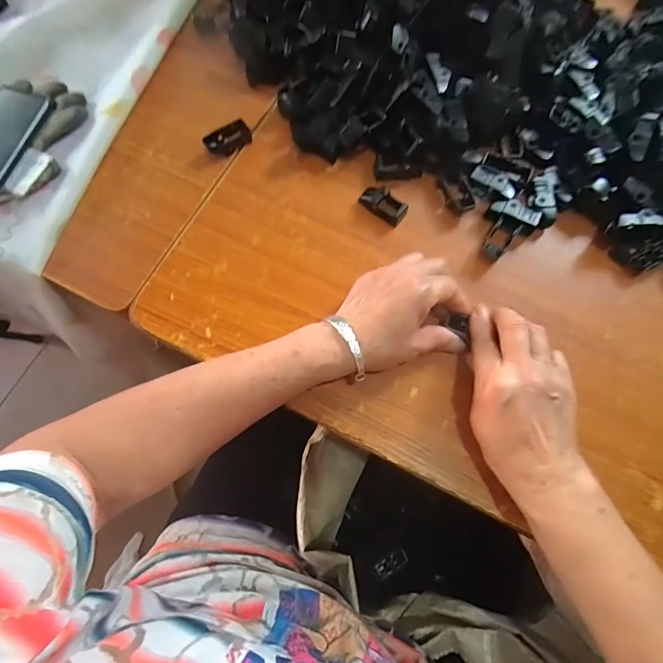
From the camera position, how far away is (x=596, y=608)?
261mm

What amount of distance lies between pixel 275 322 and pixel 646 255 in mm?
358

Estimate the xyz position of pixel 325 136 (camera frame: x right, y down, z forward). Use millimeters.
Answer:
(-6, -200, 419)

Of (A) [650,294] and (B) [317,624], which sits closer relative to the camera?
(B) [317,624]

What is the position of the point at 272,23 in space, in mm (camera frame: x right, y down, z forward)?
(-68, -356, 471)

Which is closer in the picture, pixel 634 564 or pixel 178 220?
pixel 634 564

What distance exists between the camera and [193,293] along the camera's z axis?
1.299 feet

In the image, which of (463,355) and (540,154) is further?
(540,154)

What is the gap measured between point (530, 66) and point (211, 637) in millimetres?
555

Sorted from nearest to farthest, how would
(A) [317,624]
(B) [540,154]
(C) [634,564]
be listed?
(C) [634,564]
(A) [317,624]
(B) [540,154]

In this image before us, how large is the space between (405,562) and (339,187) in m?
0.491

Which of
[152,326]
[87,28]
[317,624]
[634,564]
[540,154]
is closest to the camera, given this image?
[634,564]

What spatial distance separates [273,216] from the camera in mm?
424

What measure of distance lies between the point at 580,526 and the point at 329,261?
0.295 metres

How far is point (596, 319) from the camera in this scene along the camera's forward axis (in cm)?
38.5

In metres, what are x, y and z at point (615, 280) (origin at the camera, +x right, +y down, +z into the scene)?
(0.278, -0.050, 0.398)

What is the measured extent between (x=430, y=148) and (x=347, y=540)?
50.7 centimetres

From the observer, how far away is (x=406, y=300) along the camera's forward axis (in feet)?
1.057

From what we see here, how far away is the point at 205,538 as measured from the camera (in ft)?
1.341

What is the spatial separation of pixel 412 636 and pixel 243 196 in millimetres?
494

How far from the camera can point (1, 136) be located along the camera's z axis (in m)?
0.460

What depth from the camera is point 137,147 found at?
1.469 feet

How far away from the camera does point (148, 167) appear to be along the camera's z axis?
0.441 metres
